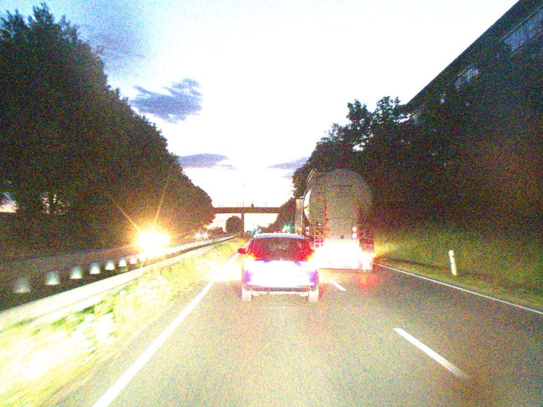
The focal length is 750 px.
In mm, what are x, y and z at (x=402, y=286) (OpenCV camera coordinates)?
(3709, 2238, 21095)

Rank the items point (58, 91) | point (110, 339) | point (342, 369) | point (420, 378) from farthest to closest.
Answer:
point (58, 91) > point (110, 339) > point (342, 369) > point (420, 378)

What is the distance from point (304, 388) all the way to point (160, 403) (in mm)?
1492

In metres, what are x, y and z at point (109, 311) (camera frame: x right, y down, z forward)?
(-2.32, 1.46, 10.66)

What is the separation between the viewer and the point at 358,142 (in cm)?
6402

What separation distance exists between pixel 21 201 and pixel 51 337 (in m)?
45.9

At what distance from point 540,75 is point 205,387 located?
36076 mm

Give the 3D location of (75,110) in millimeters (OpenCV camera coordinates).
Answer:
(-14845, -6740, 57075)

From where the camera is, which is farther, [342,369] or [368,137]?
[368,137]

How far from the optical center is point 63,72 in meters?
54.6

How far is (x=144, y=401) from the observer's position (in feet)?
22.1

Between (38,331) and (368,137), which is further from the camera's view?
(368,137)

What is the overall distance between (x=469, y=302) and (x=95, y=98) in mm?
47871

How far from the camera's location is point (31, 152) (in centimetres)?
4548

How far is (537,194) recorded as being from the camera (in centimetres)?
4536

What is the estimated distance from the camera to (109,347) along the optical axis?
29.9 ft

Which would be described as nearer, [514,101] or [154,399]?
[154,399]

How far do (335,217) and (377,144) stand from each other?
37008mm

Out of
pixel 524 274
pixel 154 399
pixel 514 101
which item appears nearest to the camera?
pixel 154 399

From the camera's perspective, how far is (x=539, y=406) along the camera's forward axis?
6742 mm

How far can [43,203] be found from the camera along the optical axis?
5661 cm

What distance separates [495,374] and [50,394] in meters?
4.76

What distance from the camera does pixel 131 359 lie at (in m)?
8.93
